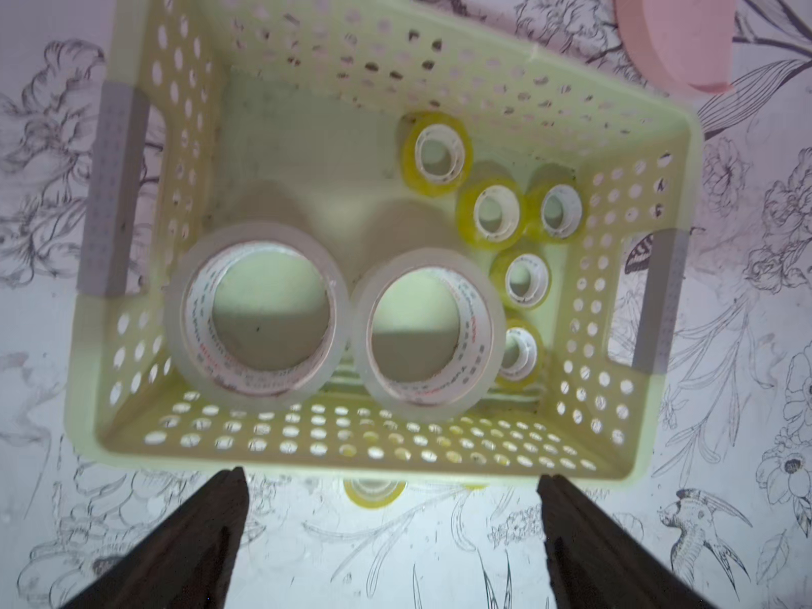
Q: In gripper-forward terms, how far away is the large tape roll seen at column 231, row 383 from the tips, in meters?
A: 0.088
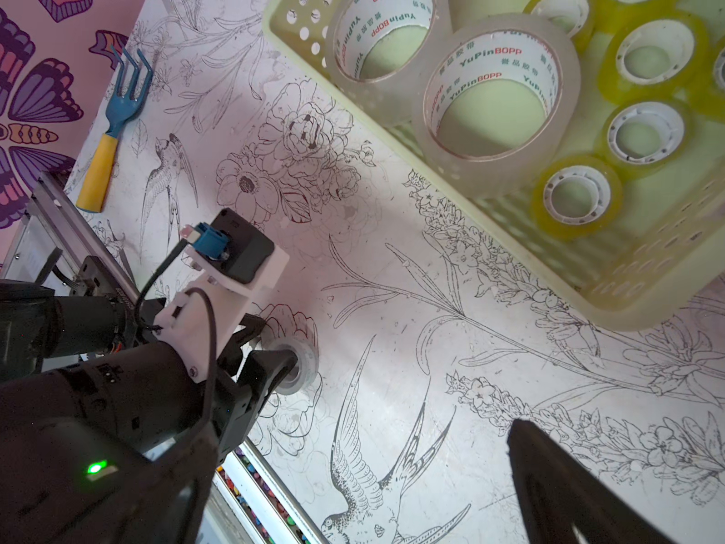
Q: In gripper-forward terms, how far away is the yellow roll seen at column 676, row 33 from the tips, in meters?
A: 0.162
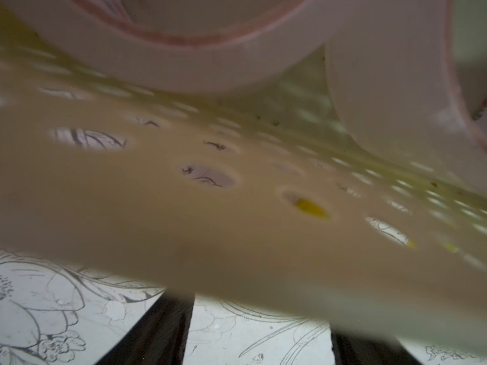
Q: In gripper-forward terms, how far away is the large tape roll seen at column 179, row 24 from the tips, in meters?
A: 0.034
